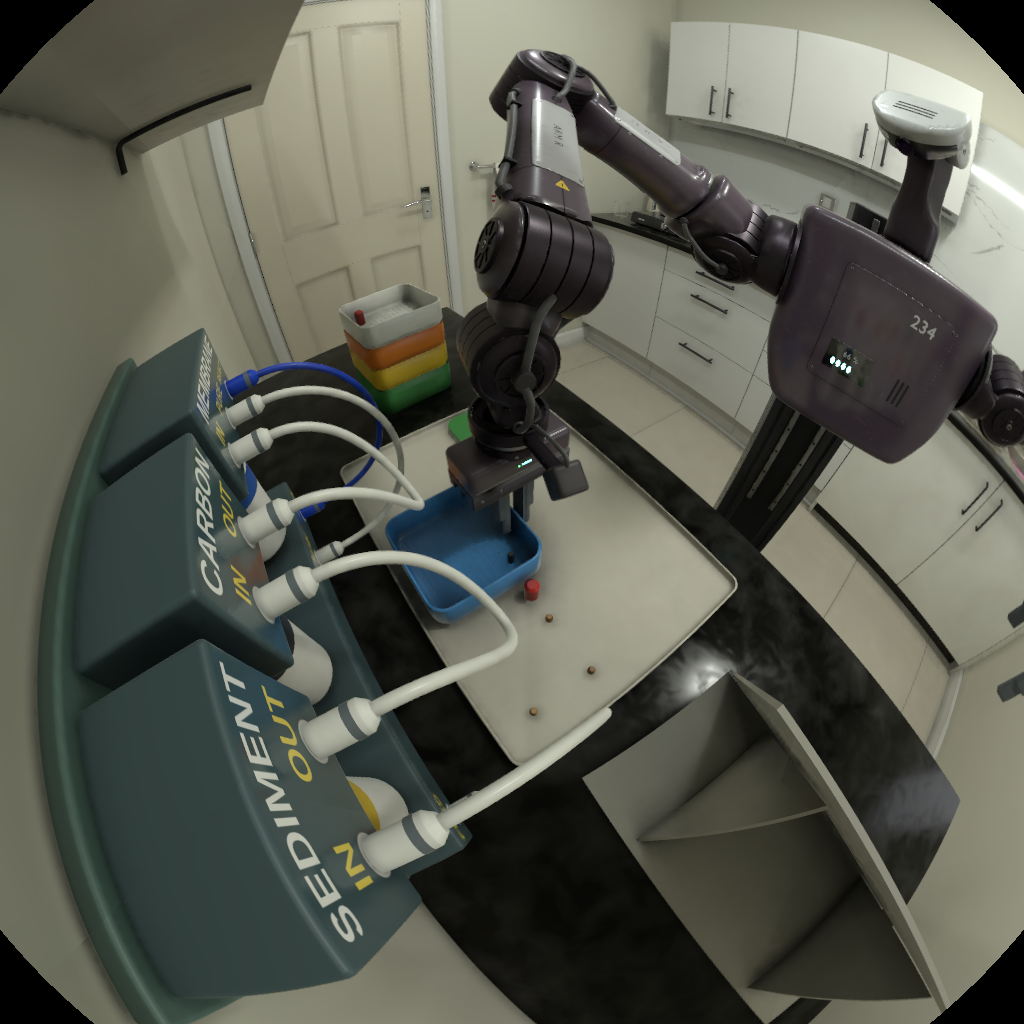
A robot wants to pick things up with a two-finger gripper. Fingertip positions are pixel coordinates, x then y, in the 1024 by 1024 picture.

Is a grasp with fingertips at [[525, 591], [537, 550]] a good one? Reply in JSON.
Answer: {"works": false, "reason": "finger_hits_object"}

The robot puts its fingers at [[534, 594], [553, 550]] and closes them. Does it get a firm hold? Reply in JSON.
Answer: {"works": false, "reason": "finger_hits_object"}

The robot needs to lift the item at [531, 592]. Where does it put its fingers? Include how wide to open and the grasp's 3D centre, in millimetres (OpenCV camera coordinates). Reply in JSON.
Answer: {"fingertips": [[514, 592], [548, 594]], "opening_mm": 36, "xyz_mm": [21, 86, 414]}

